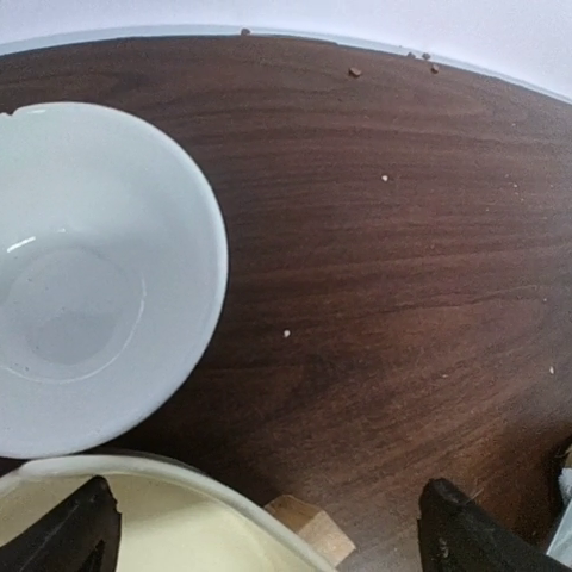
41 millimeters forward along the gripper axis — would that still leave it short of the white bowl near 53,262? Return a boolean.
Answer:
True
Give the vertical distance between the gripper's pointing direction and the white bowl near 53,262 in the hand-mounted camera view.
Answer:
Up 42 millimeters
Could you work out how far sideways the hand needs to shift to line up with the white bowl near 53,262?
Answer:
Left 84 millimeters
